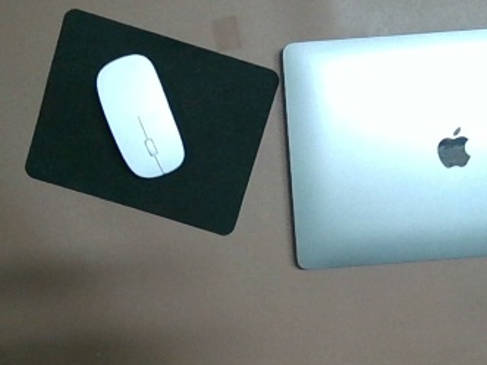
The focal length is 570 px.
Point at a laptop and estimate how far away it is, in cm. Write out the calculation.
Pixel: (440, 145)
Opposite edges: (445, 33), (462, 257)
Span in pixels = √((462 − 445)² + (257 − 33)²) = 225 px
True span ≈ 20.9 cm
Depth = focal length × true span ÷ span in pixels = 570 × 20.9 ÷ 225 = 52.9 cm
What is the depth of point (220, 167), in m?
0.540
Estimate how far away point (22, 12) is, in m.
0.521
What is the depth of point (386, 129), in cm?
52.7
